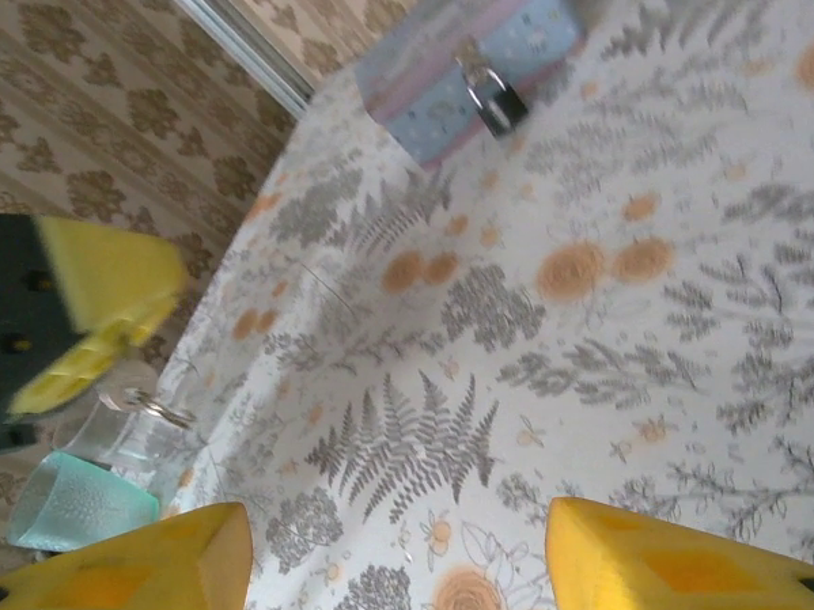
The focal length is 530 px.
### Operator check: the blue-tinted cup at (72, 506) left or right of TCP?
left

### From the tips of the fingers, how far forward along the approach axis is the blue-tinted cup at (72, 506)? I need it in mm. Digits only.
255

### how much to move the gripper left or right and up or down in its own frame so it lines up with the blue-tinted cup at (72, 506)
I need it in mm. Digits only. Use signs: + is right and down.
[-257, 240]

